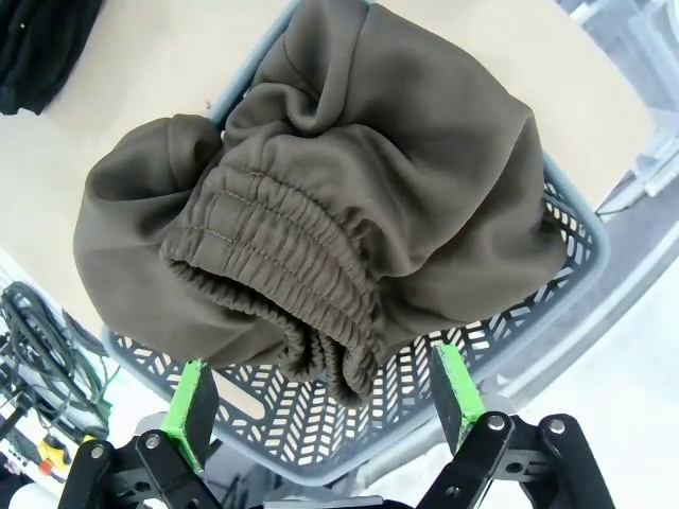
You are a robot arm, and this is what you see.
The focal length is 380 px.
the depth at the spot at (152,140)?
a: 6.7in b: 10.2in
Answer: a
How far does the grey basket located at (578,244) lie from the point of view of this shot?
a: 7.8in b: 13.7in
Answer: a
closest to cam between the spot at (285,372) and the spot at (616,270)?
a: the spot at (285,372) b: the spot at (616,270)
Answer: a
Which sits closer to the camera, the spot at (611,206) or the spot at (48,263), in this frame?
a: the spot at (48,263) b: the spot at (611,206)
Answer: a
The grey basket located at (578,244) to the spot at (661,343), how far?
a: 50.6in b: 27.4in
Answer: a
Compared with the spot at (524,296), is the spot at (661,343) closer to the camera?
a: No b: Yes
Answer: a
